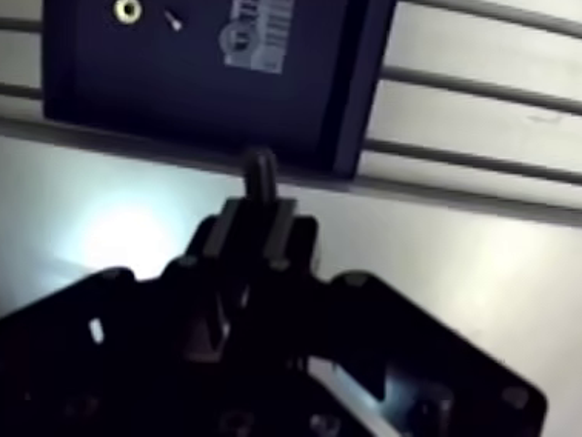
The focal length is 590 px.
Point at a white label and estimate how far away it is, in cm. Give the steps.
Location: (257, 31)
Endpoints: (228, 24), (289, 34)
Apparent span = sqrt((289 - 228)^2 + (34 - 24)^2) = 62 px
Physical span ≈ 3.7 cm
Distance = focal length * physical span / apparent span = 590 * 3.7 / 62 = 35.2 cm
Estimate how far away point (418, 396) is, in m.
0.101
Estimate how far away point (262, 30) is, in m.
0.340
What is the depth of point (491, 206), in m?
0.395
